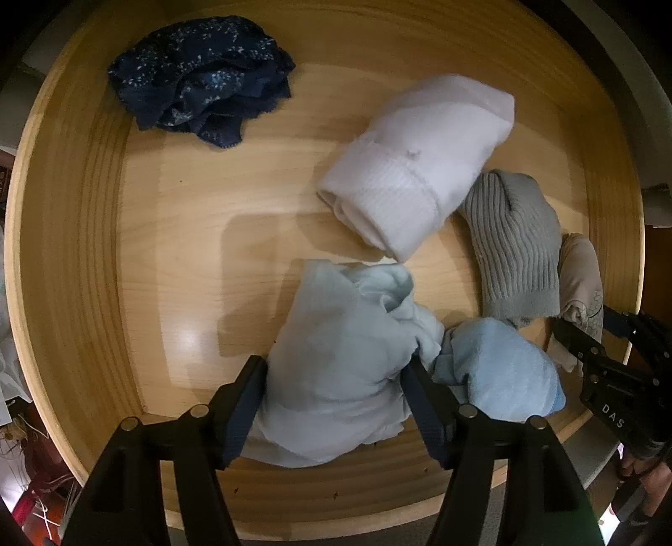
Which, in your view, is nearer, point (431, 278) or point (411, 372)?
point (411, 372)

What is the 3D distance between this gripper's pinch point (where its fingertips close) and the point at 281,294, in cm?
4.4

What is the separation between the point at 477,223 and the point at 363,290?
8.4cm

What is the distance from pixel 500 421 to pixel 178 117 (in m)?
0.190

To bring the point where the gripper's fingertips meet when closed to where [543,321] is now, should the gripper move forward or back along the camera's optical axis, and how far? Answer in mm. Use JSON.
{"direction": "forward", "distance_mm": 49}

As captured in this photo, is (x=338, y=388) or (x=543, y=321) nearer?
(x=338, y=388)

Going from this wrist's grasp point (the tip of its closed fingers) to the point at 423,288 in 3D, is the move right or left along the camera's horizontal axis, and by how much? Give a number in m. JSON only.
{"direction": "right", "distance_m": 0.057}

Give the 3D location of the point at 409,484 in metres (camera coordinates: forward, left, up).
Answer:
(0.118, -0.047, -0.117)

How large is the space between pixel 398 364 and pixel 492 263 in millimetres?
93

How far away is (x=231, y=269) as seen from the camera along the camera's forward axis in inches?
5.31

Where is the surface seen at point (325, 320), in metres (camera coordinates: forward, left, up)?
(0.102, 0.003, -0.012)

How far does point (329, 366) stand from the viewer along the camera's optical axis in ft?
0.315

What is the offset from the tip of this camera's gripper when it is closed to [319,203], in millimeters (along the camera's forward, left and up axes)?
(5, 7, 82)

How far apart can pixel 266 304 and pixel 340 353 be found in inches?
2.45

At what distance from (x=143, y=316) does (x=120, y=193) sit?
0.080m

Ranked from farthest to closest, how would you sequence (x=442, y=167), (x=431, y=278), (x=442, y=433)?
(x=431, y=278) → (x=442, y=167) → (x=442, y=433)

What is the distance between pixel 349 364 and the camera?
0.096 m

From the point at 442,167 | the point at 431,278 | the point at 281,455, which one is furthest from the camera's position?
the point at 431,278

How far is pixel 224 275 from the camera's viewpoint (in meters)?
0.135

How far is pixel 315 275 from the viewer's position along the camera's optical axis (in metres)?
0.110

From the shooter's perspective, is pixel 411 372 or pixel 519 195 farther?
pixel 519 195

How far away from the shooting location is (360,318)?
3.96 inches

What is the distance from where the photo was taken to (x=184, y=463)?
0.162 feet

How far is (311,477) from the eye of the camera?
0.124 m

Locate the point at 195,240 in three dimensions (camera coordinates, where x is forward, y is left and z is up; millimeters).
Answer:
(128, 76, 28)

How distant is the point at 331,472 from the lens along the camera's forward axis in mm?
128

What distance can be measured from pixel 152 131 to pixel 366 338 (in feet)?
0.564
